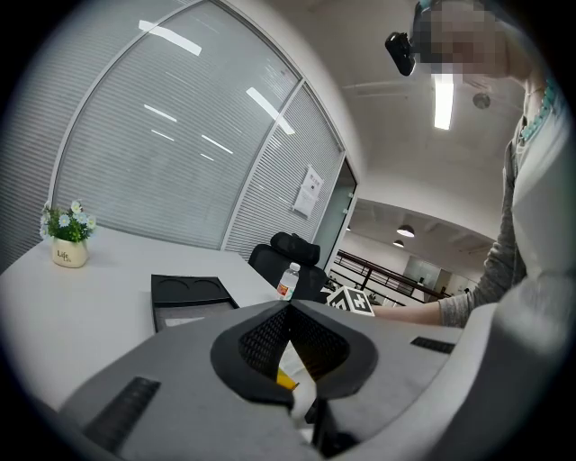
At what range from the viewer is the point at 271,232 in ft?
4.03

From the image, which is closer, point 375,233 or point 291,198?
point 291,198

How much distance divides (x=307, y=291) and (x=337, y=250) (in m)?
1.98

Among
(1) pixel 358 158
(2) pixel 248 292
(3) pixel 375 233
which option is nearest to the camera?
(2) pixel 248 292

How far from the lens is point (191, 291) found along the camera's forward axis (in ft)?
0.95

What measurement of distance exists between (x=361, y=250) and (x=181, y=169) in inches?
227.20

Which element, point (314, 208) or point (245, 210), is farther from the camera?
point (314, 208)

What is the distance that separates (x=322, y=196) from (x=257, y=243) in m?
1.01

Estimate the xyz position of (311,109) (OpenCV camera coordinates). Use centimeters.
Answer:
(23.6, -124.4, 109.9)

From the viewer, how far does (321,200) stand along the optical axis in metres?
1.66

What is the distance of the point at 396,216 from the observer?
3.78 m

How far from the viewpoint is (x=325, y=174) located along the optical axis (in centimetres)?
156.3

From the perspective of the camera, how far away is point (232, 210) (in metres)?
0.90

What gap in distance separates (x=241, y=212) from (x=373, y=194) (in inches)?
98.65

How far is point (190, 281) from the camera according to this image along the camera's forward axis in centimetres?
32.2

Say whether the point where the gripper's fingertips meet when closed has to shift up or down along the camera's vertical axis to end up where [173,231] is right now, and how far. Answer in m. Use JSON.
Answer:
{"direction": "up", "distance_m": 0.052}

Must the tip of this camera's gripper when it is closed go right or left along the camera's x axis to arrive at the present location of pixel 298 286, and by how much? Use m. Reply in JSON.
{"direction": "right", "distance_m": 0.051}

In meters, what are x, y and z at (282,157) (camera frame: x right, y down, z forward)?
(-0.054, -0.625, 1.055)

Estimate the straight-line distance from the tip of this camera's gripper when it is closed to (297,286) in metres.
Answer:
0.75

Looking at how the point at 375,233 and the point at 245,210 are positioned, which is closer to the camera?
the point at 245,210

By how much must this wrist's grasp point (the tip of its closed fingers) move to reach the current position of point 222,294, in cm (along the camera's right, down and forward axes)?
(-19.2, 12.4, 23.0)

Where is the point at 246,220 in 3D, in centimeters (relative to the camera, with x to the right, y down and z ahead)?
(-32.3, -8.8, 100.6)

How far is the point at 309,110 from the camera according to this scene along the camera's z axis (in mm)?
1081

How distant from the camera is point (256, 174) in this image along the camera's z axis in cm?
94.7

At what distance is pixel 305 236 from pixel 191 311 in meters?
1.47

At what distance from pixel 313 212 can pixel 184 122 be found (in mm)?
1453

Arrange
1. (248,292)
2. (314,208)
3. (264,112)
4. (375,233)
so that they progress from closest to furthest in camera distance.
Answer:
(248,292)
(264,112)
(314,208)
(375,233)
